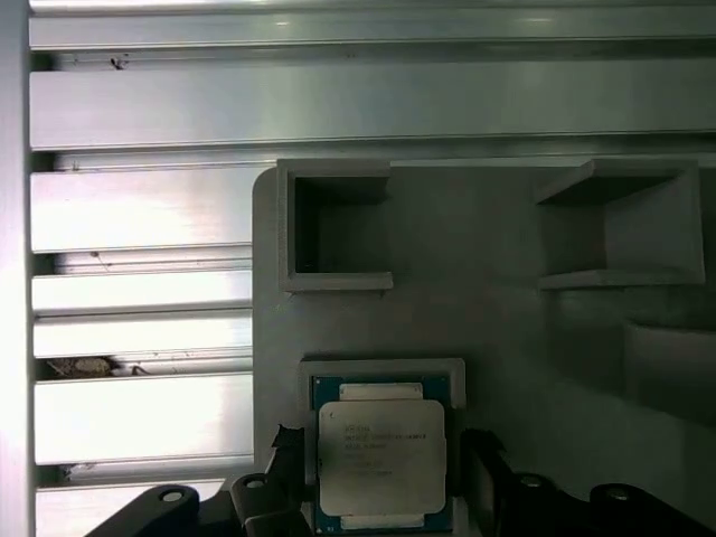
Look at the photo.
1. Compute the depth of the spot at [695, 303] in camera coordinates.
about 6.7in
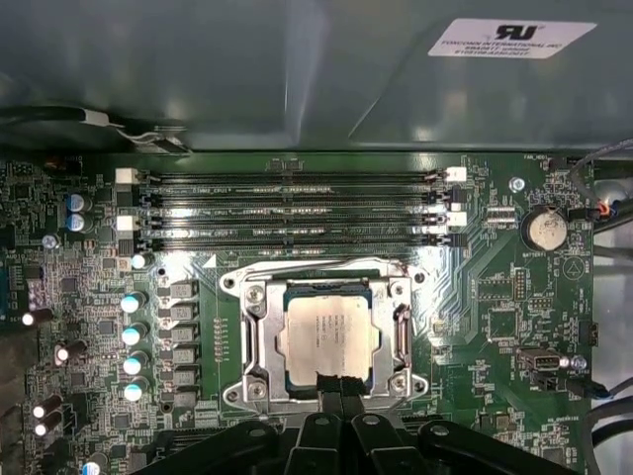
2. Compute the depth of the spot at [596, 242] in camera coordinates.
about 8.8in
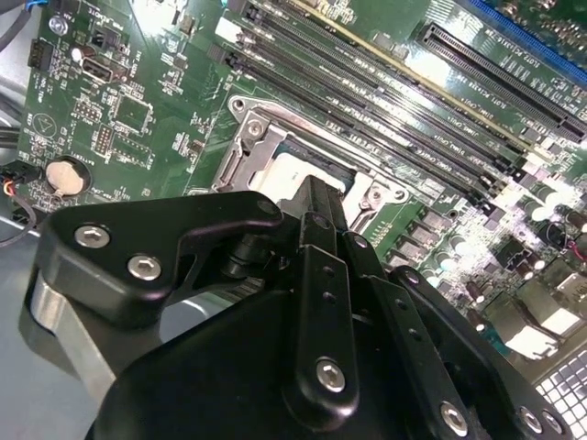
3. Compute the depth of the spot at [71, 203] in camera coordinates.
about 8.2in
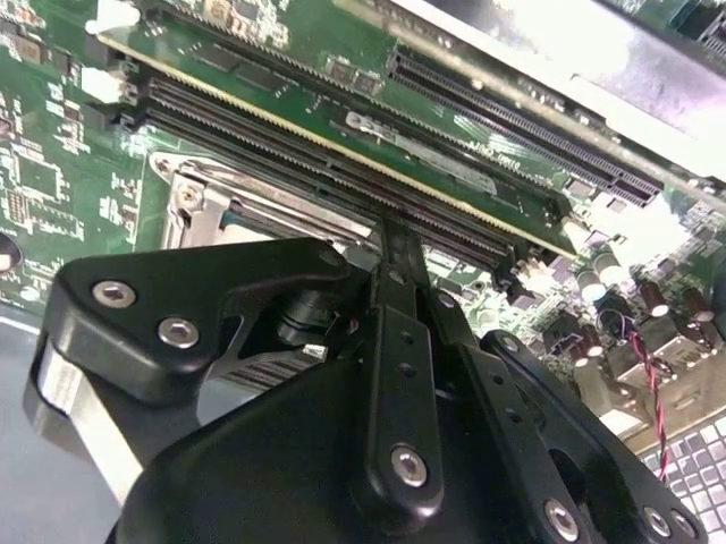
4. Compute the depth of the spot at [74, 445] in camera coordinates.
about 3.2in
